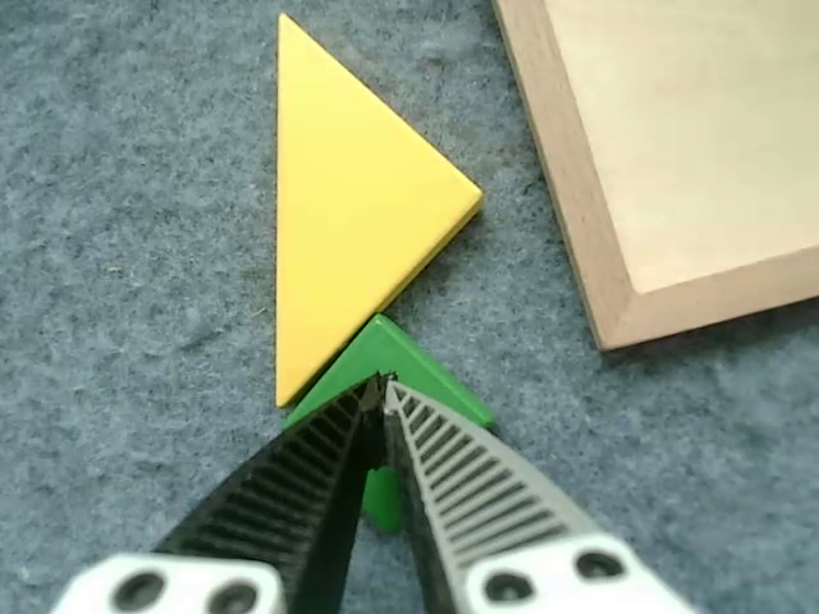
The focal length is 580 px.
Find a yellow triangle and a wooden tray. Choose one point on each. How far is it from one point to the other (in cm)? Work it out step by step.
Yellow triangle: at (347, 206), depth ≈ 13.8 cm
Wooden tray: at (582, 218), depth ≈ 12.8 cm
Gap across the image ≈ 5.3 cm
Depth gap = 13.8 − 12.8 = 1.0 cm
Distance = √(gap across the image² + depth gap²) = √(5.3² + 1.0²) = 5.4 cm
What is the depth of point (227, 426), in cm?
14.9
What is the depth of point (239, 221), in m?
0.153
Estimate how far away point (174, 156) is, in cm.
15.8
